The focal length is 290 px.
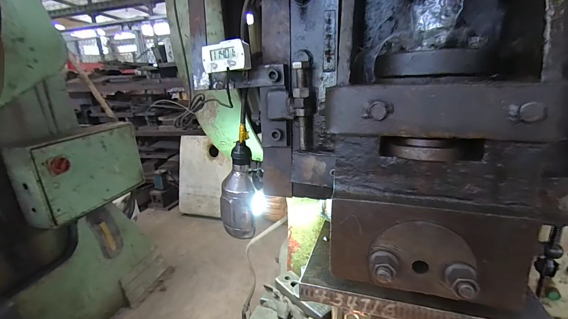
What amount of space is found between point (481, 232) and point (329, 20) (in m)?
0.325

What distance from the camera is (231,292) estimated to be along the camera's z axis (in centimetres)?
194.4

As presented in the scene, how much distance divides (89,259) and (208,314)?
77.8 centimetres

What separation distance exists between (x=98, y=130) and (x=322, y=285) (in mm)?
1633

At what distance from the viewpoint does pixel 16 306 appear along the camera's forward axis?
49.93 inches

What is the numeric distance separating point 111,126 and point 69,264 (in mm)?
784

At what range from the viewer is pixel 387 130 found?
0.310 metres

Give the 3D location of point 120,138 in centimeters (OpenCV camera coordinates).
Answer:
(-96.9, -12.7, 169.7)

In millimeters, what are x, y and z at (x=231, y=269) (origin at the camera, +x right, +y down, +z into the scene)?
(-386, 815, 2111)

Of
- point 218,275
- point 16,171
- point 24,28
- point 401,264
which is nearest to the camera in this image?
point 401,264

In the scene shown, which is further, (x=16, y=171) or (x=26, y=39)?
(x=16, y=171)

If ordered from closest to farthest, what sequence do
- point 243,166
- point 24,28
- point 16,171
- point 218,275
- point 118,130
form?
point 243,166
point 24,28
point 16,171
point 118,130
point 218,275

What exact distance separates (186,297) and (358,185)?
2079 mm

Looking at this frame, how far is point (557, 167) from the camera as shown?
1.148 feet

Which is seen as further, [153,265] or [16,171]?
[153,265]

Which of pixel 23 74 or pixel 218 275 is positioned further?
pixel 218 275

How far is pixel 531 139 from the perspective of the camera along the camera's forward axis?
276mm

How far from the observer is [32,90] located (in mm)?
1410

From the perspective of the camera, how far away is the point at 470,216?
297 millimetres

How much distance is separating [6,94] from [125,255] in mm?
1209

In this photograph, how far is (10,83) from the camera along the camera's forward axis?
114.6cm

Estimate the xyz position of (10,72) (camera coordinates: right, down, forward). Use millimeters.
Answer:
(-1080, -344, 1129)

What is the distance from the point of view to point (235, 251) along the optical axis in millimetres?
2216
